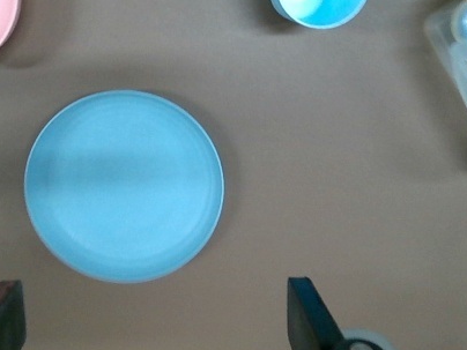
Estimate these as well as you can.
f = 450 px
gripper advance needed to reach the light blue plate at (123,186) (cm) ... 31
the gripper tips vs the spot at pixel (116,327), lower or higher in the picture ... higher
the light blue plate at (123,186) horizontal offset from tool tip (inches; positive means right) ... -2
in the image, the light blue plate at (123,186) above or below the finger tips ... above
